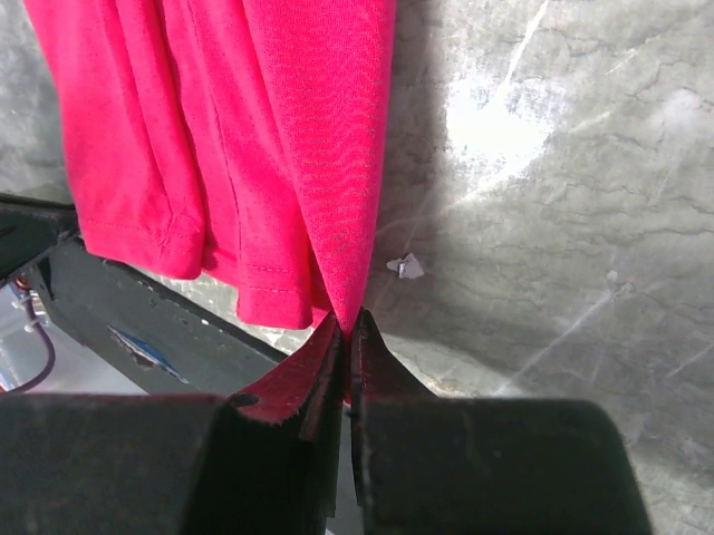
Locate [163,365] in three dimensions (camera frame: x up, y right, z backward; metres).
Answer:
(-0.068, -0.138, -0.298)

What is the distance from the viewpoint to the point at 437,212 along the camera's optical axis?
0.129m

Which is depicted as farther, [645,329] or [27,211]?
[27,211]

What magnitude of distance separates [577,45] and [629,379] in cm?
8.5

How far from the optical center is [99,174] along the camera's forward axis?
214 mm

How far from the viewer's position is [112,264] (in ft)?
0.953

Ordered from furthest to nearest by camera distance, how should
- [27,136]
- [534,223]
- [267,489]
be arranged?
[27,136], [534,223], [267,489]

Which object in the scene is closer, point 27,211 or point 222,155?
point 222,155

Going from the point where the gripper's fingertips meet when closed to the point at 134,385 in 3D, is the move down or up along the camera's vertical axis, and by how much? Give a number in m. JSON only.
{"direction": "down", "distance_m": 0.082}

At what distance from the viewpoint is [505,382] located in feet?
0.464

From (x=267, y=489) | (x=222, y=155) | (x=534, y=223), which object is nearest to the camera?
(x=267, y=489)

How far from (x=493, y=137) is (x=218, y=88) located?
8.7cm

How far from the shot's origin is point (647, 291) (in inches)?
4.12

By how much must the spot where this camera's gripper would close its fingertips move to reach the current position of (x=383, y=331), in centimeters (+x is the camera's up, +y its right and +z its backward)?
(-0.6, 1.2, -1.5)

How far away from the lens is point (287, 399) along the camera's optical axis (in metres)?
0.076

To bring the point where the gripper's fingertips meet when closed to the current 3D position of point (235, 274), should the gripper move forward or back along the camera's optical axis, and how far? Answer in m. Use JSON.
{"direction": "forward", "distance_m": 0.039}

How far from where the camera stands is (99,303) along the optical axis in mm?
329

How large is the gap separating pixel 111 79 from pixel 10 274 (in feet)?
0.476

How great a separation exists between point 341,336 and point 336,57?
0.236 ft

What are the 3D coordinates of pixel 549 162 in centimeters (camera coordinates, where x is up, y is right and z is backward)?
(2.5, 4.4, -10.5)

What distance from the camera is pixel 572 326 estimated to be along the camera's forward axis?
0.393 ft

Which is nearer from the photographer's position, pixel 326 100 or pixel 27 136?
pixel 326 100

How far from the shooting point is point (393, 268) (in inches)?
5.81

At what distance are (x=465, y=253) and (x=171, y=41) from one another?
128mm

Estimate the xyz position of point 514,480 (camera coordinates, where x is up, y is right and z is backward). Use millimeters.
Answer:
(-15, 10, -30)

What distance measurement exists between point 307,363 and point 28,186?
0.340 m

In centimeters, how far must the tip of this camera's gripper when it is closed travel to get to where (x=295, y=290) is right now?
2.2
